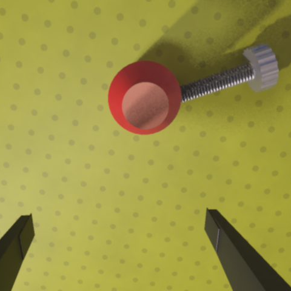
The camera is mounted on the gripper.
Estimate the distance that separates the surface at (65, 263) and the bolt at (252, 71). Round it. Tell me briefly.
approx 35 cm

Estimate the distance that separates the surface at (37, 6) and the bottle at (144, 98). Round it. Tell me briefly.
approx 21 cm

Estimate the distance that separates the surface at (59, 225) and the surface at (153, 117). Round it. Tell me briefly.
approx 27 cm

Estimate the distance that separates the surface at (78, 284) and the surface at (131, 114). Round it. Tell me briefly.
approx 33 cm

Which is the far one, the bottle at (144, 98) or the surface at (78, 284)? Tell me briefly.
The surface at (78, 284).

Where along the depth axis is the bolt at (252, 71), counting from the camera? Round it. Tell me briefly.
Its depth is about 28 cm.

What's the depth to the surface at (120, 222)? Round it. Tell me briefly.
I'd estimate 36 cm.

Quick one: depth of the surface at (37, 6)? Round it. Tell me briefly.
Roughly 29 cm.

